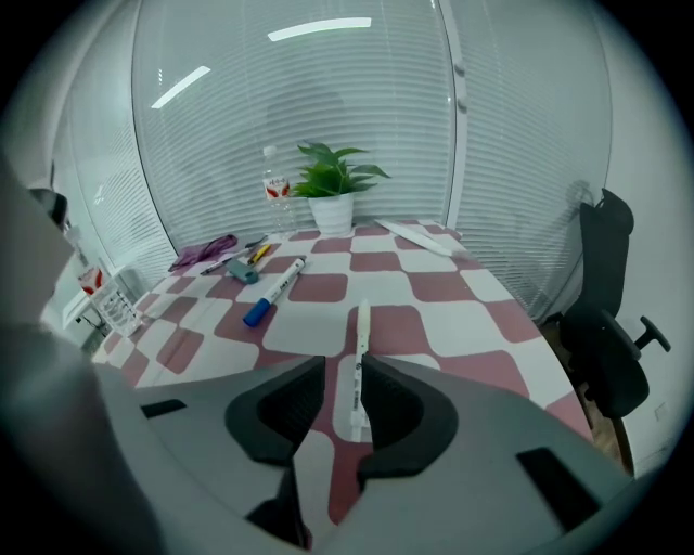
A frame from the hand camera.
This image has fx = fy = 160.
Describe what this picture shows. A gripper reaches over a table with a pink and white checkered cloth that holds pens, a potted plant, a bottle and a purple cloth, with window blinds behind it and a black office chair to the right.
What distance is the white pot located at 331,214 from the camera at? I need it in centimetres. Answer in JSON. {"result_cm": 34.2}
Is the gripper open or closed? Slightly open
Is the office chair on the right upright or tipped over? Upright
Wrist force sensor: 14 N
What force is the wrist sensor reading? 14 N
